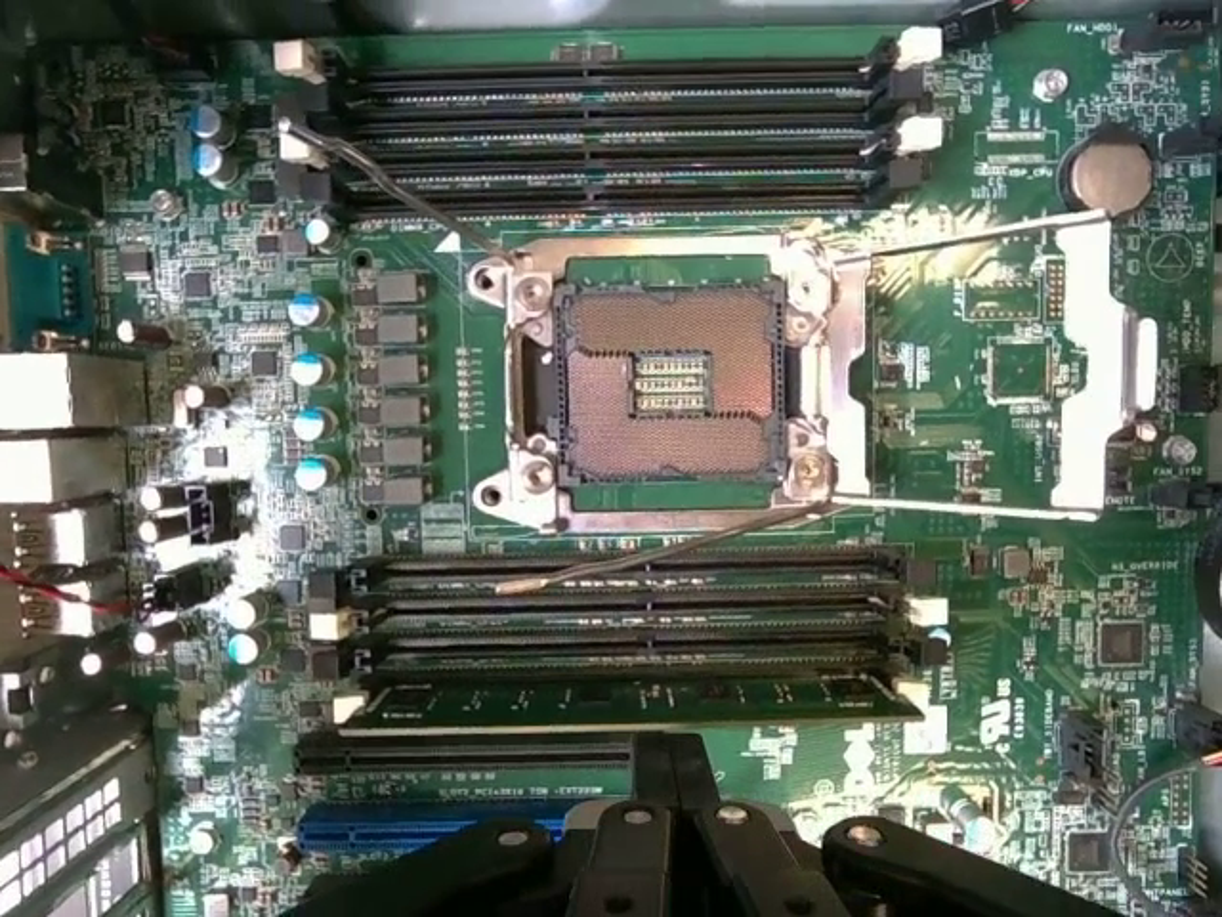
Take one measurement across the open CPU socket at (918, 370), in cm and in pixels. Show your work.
Physical size ≈ 14.0 cm
Edge pixels: (506, 385), (1155, 362)
Size in pixels = sqrt((1155 - 506)^2 + (385 - 362)^2) = 649 px
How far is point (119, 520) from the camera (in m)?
0.199
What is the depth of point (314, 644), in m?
0.195
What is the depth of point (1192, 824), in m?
0.205
